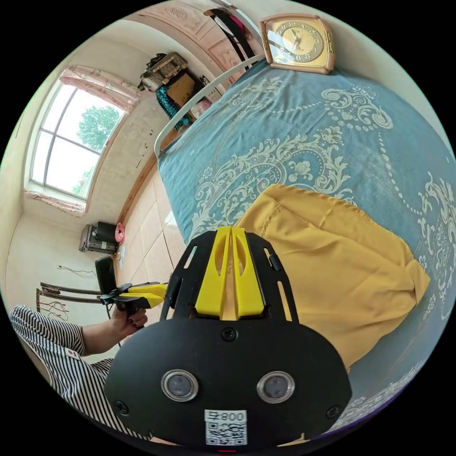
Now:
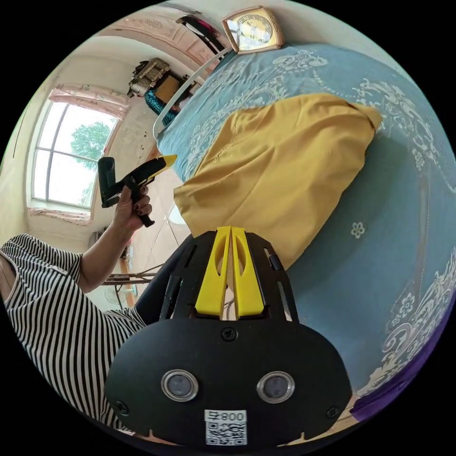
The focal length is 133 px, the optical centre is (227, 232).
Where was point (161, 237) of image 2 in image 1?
[155, 248]
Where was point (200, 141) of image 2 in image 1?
[210, 200]
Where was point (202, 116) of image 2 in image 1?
[216, 154]
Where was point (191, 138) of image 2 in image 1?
[199, 185]
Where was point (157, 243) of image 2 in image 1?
[151, 254]
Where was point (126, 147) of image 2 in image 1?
[129, 143]
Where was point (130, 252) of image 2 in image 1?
[122, 251]
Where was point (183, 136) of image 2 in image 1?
[189, 174]
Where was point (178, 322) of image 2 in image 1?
on the gripper
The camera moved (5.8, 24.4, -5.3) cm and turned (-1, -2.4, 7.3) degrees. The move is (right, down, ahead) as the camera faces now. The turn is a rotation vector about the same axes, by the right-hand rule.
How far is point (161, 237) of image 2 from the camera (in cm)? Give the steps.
Match in image 1: (155, 248)
Lens distortion: too large to triangulate
Depth ≈ 172.4 cm
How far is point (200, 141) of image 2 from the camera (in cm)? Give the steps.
Match in image 1: (210, 200)
Lens distortion: too large to triangulate
Depth ≈ 42.1 cm
